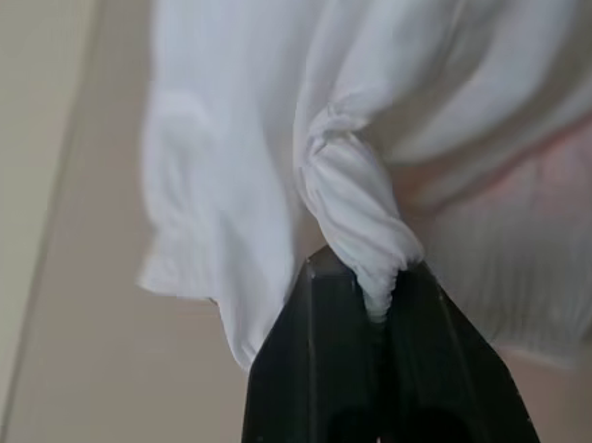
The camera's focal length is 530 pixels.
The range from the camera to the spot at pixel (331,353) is 0.063 m.
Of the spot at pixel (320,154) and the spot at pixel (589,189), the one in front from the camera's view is the spot at pixel (320,154).
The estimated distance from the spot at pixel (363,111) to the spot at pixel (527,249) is 0.055 m.
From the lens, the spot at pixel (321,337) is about 0.065 m away.
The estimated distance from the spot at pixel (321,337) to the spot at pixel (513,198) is 0.064 m.
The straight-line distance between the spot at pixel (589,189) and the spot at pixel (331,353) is 0.075 m.
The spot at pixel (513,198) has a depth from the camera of 0.109 m.
